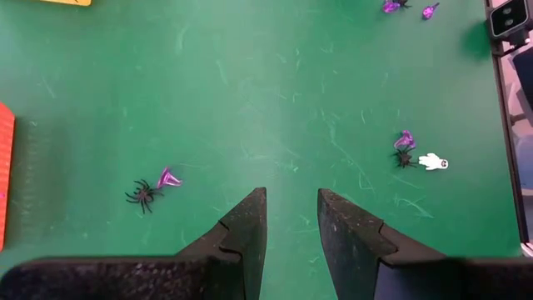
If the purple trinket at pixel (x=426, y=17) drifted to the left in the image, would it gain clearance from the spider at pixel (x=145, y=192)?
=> No
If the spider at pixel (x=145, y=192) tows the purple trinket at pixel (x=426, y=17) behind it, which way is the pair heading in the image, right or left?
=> Left
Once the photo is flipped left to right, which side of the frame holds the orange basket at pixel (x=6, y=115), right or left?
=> Right
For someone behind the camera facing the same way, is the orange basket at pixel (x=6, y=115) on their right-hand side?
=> No
